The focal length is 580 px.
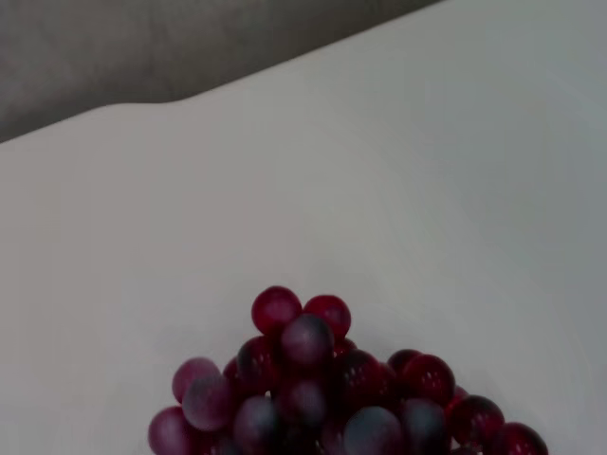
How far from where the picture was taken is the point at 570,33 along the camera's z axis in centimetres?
37.5

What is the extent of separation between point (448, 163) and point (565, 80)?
0.331 ft

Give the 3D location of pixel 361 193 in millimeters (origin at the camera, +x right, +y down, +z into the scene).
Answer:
(34, -19, 304)

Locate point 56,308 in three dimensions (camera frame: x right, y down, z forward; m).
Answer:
(-0.116, 0.038, 0.280)

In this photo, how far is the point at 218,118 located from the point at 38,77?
113 millimetres

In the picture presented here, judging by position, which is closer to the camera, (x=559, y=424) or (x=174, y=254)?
(x=559, y=424)

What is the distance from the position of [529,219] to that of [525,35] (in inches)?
6.14

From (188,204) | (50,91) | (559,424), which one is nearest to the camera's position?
(559,424)

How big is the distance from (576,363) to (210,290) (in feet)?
0.531

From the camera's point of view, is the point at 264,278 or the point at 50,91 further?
the point at 50,91

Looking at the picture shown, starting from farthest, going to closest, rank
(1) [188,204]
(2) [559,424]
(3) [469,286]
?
1. (1) [188,204]
2. (3) [469,286]
3. (2) [559,424]

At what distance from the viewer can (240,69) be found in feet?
1.299

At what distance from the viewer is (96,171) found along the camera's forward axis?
0.338 metres

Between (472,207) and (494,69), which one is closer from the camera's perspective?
(472,207)

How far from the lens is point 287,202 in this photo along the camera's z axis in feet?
1.002

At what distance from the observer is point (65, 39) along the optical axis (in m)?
0.346

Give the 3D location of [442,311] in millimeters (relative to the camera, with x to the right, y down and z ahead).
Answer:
(64, 36, 257)

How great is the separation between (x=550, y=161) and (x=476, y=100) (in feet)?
0.197

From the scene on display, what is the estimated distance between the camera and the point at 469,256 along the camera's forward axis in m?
0.273

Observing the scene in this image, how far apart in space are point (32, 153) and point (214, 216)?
0.132 m

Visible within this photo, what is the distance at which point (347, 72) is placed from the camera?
36.7 centimetres

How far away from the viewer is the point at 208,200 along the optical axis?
0.313 m

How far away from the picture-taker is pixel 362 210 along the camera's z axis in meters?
0.296
